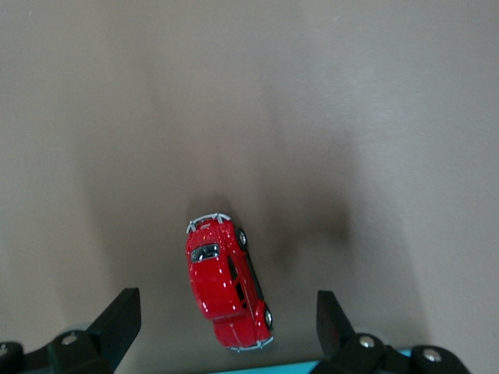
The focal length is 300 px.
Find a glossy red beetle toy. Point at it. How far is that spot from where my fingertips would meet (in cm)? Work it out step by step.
Where the fingertips would meet: pixel (231, 298), depth: about 16.4 cm
Glossy red beetle toy: pixel (227, 282), depth: about 20.8 cm
Forward = object depth - fingertip depth = 20.8 - 16.4 = 4.4 cm
Right of the fingertips: about -0.6 cm
Down from the fingertips: about 0.5 cm
Total distance = sqrt(forward^2 + right^2 + down^2) = sqrt(4.4^2 + (-0.6)^2 + 0.5^2) = 4.5 cm
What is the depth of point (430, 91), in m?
0.20
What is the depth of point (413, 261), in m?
0.21
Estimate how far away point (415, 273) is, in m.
0.21
